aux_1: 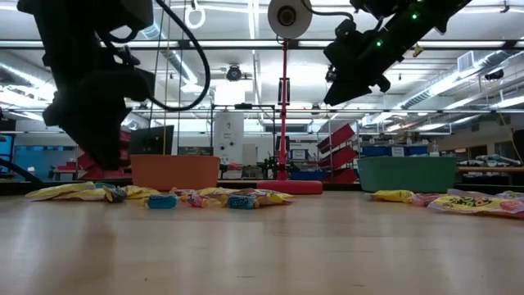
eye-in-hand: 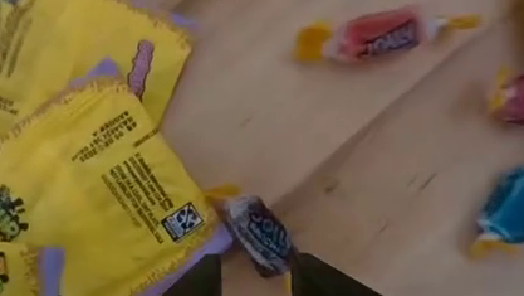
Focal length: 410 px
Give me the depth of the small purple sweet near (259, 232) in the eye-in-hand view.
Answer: 13.7cm
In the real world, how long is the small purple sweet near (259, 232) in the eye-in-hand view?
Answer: 3.0cm
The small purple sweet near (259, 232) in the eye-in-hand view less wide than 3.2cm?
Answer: yep
